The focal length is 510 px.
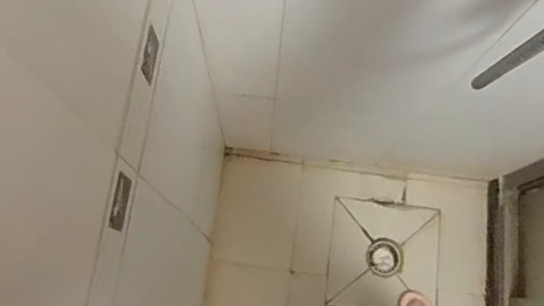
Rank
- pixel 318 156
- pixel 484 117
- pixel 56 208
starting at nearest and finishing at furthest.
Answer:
pixel 56 208, pixel 484 117, pixel 318 156

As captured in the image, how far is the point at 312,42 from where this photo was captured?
4.030 ft

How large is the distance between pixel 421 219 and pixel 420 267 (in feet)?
0.432

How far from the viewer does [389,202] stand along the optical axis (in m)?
1.425

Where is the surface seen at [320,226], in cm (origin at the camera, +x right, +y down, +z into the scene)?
(13.3, 20.2, 139.1)

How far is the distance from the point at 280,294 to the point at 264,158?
0.369 meters

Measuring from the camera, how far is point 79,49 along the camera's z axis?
399 millimetres

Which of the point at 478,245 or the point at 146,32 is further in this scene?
the point at 478,245

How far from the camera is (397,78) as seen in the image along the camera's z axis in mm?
1303

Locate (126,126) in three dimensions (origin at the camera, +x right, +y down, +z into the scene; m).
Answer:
(-0.133, -0.024, 0.462)

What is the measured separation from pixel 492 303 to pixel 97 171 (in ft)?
3.932

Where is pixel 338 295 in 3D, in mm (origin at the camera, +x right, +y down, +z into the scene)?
(178, 381, 1348)

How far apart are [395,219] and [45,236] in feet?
3.855

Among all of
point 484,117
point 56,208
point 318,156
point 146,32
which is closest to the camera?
point 56,208

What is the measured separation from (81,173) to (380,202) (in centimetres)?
112.6

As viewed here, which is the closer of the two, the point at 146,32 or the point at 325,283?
the point at 146,32

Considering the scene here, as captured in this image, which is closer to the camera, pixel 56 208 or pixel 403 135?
pixel 56 208

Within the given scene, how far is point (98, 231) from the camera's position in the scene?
0.421 meters

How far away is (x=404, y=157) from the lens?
55.57 inches

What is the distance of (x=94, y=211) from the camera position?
41.5 centimetres

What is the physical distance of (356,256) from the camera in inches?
54.34

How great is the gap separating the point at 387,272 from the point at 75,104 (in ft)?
3.748

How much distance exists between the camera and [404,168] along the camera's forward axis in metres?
1.428
